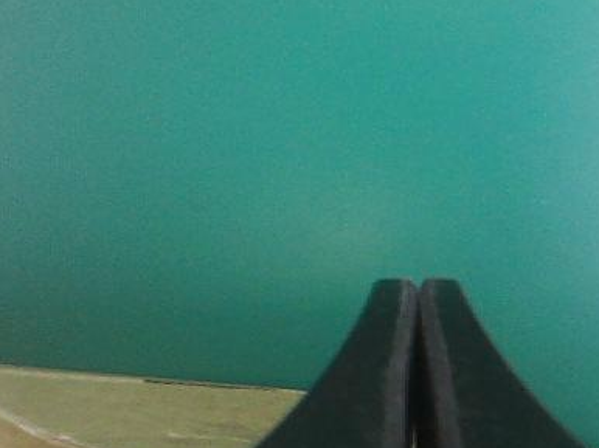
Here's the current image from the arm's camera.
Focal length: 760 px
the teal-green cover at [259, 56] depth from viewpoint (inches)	14.5
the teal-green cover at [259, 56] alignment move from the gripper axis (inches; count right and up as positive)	-2.9, -0.9
